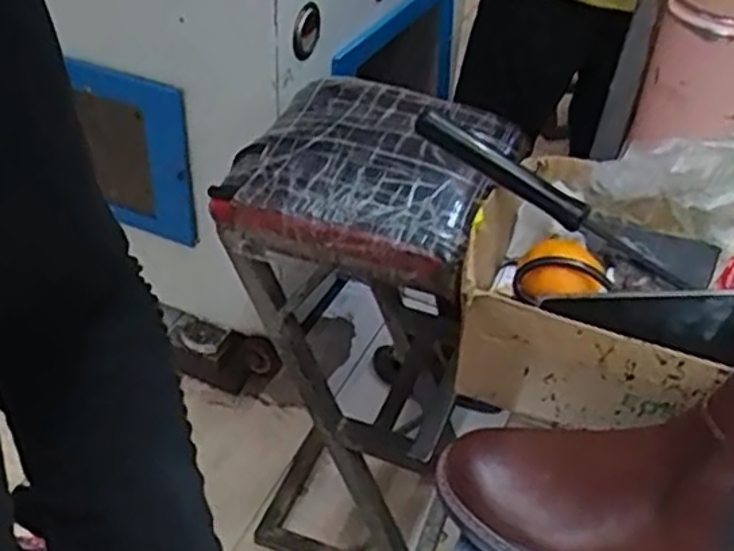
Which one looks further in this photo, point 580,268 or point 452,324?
point 452,324

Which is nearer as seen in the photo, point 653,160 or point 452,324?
point 653,160

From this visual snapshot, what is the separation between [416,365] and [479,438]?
784mm

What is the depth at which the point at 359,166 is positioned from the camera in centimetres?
86.8

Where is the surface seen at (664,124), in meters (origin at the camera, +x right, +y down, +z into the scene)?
(0.266, -0.134, 0.725)

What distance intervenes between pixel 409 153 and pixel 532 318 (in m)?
0.411

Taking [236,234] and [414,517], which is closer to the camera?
[236,234]

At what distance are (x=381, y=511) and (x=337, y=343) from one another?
0.573 meters

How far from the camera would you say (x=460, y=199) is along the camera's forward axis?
33.57 inches

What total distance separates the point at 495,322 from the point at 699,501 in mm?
167

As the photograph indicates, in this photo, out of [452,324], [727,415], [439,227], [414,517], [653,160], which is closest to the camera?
[727,415]

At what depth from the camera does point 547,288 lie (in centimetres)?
58.1

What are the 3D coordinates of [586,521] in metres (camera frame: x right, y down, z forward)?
(0.128, 0.144, 0.472)

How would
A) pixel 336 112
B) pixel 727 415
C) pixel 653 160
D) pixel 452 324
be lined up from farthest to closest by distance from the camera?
pixel 452 324, pixel 336 112, pixel 653 160, pixel 727 415

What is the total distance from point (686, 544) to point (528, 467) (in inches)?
3.73

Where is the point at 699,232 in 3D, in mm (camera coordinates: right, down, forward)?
(257, -33, 629)

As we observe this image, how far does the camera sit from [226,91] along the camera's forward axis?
1.207 meters

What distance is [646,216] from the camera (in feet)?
2.093

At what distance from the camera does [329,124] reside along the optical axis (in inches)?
37.08

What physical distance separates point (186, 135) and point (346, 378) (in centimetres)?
62.2

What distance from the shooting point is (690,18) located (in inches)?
24.16

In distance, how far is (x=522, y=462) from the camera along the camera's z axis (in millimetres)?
495

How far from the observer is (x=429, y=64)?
1811 mm
